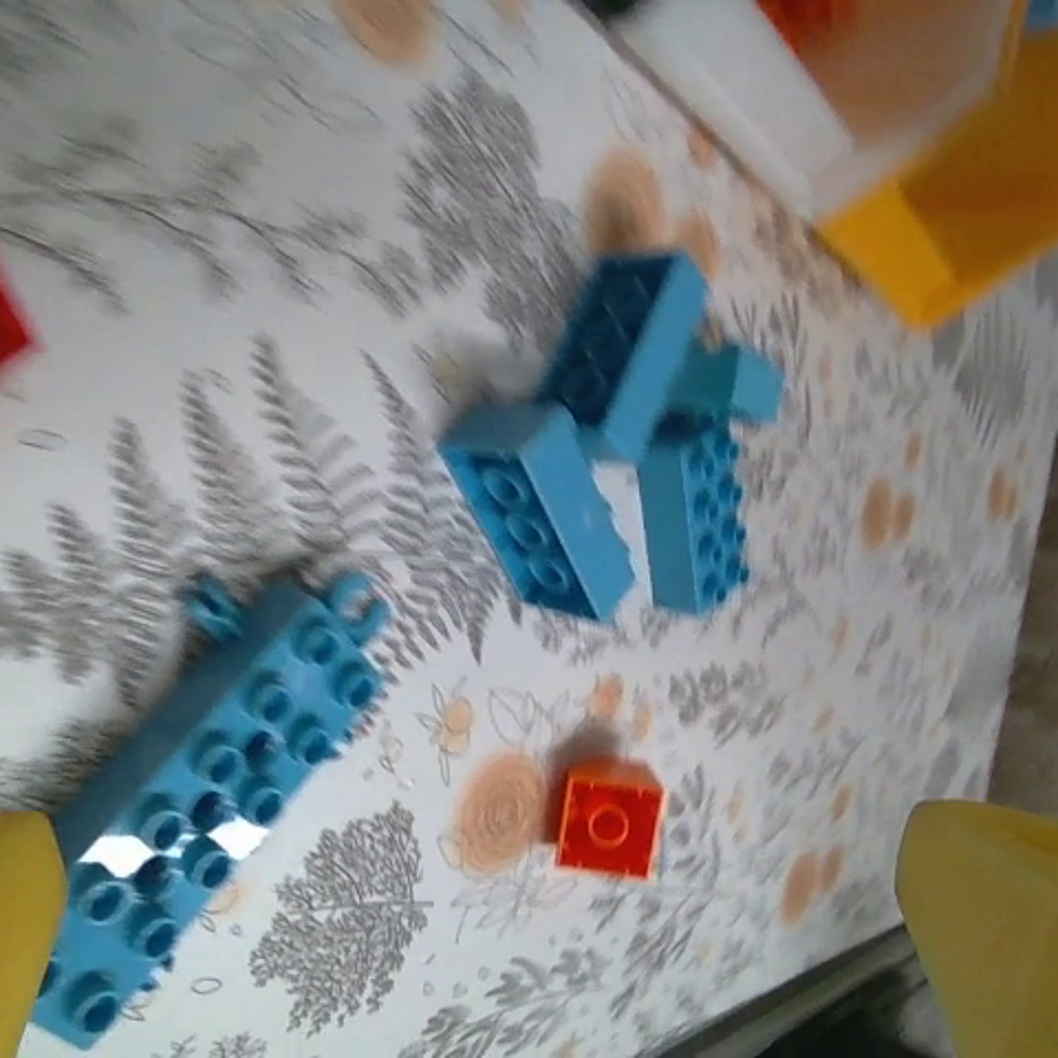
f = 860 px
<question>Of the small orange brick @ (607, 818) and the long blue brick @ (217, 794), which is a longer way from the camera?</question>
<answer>the small orange brick</answer>
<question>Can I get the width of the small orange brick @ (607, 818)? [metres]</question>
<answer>0.034 m</answer>
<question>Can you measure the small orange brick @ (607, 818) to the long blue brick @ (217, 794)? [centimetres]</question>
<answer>14.8 cm</answer>
